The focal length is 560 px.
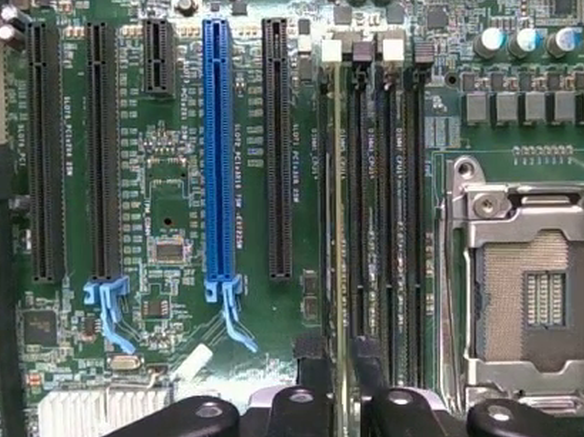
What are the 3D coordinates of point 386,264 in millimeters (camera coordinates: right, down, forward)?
(34, 16, 201)

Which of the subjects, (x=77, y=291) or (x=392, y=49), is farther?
(x=77, y=291)

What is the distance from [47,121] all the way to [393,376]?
0.15 m

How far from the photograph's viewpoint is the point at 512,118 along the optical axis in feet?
0.63

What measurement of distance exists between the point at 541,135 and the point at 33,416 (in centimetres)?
21.0

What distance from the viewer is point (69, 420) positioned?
0.648 ft

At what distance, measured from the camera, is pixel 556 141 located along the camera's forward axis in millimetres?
200

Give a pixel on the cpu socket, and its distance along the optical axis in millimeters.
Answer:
(543,299), 204 millimeters

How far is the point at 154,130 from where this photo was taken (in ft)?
0.65

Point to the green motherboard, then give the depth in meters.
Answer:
(177,219), 0.201 meters

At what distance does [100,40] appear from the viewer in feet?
0.61

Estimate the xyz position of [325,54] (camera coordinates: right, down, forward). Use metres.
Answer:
(0.011, -0.053, 0.178)

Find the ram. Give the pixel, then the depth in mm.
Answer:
[335, 205], 198 mm

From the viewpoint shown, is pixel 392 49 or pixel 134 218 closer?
pixel 392 49

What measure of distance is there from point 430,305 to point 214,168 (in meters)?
0.09

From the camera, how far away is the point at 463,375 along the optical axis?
20.4 cm

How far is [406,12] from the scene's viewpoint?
0.20m

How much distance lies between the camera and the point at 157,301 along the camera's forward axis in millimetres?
203

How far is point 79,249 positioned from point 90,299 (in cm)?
2.3
